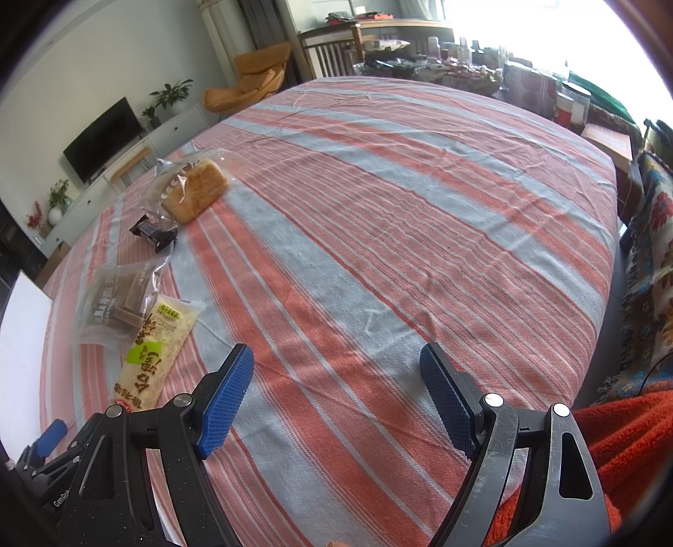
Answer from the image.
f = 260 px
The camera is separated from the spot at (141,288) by 17.9cm.
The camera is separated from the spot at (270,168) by 27.2cm.
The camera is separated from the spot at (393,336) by 13.2cm.
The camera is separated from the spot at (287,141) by 31.4cm.
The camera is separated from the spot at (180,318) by 16.3cm.
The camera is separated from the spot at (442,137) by 24.3cm.
